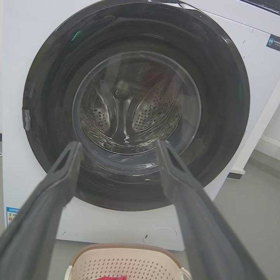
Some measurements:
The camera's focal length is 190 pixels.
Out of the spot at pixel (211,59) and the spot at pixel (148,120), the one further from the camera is the spot at pixel (148,120).
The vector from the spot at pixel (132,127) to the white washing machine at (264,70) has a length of 33.3 cm.
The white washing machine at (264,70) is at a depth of 44.4 cm.
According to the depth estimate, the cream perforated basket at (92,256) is 50.6 cm from the camera.
